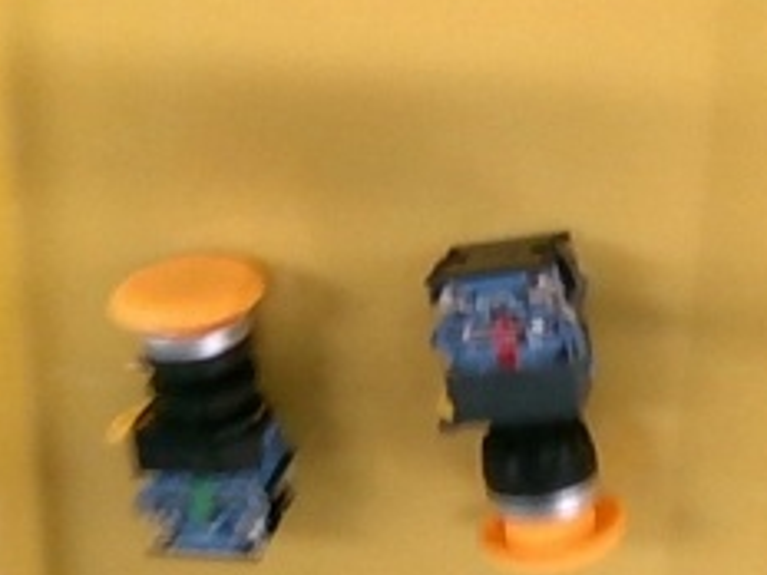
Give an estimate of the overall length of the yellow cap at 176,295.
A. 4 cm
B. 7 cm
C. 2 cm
A
